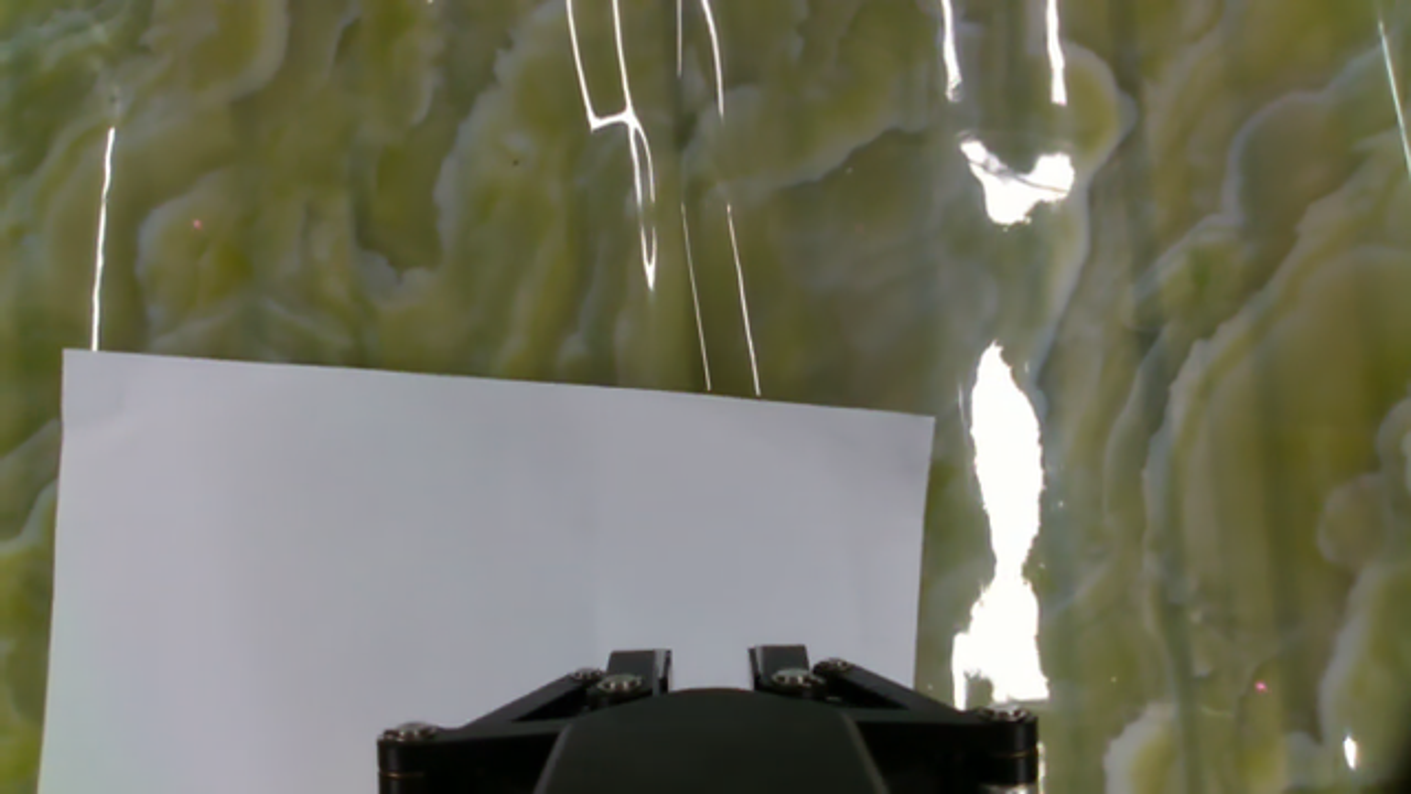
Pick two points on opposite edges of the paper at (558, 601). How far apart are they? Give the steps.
Real size ≈ 30.2 cm
Edges: (55, 572), (916, 622)
Size in pixels = √((916 - 55)² + (622 - 572)²) = 862 px
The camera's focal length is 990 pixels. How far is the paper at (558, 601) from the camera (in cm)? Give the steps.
Distance = focal length × real size / size in pixels = 990 × 30.2 / 862 = 34.7 cm
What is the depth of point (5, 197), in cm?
35.7
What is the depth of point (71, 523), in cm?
35.0
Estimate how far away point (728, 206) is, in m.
0.35
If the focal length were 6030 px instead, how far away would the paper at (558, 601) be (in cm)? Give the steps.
Distance = focal length × real size / size in pixels = 6030 × 30.2 / 862 = 211.3 cm
